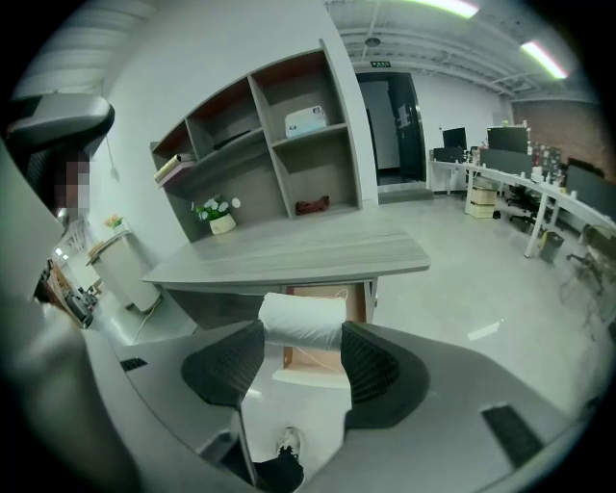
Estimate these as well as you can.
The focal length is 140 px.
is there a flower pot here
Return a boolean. true
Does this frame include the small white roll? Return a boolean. true
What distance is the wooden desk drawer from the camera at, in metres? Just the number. 0.300
